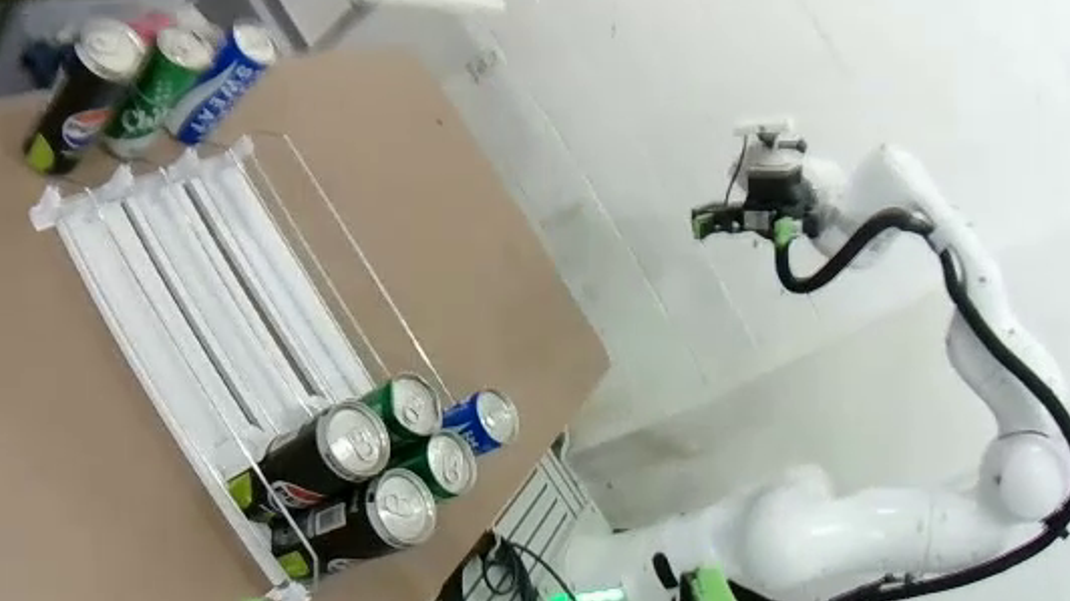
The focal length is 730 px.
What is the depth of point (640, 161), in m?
1.923
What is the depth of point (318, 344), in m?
0.675
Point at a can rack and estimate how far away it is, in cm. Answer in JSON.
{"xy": [222, 308], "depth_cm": 60.1}
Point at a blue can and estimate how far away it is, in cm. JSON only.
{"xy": [487, 419], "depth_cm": 60.4}
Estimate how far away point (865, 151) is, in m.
1.630
